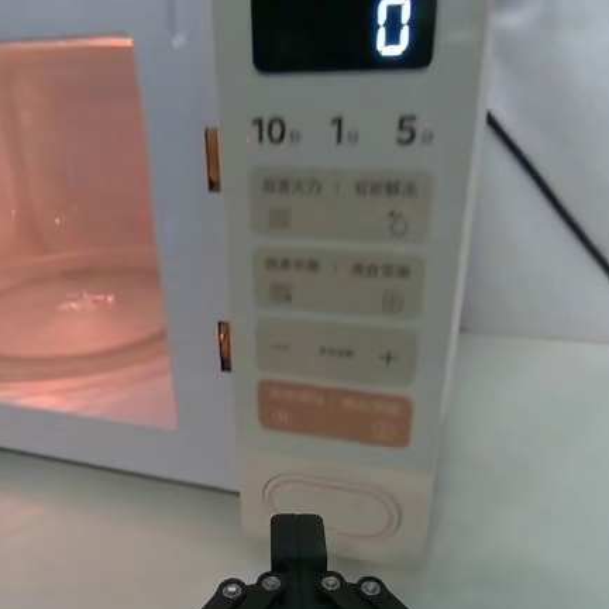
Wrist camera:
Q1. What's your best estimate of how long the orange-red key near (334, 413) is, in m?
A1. 0.059 m

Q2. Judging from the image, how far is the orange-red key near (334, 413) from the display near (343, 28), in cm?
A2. 13.1 cm

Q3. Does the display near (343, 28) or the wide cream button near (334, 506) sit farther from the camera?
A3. the wide cream button

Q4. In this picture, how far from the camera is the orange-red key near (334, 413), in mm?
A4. 215 mm

